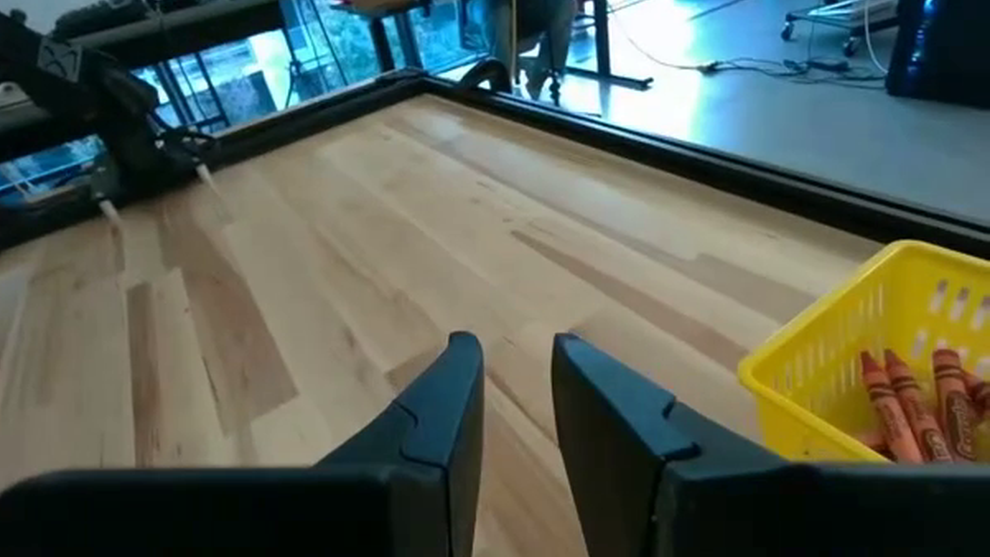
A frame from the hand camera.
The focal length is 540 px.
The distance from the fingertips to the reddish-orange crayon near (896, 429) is 17.6 cm.
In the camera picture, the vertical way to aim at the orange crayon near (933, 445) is down.
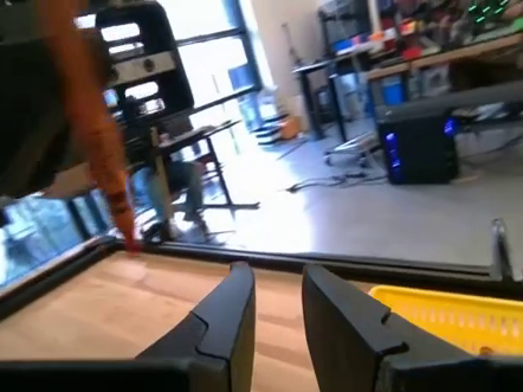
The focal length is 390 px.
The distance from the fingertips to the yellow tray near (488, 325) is 25.3 cm.
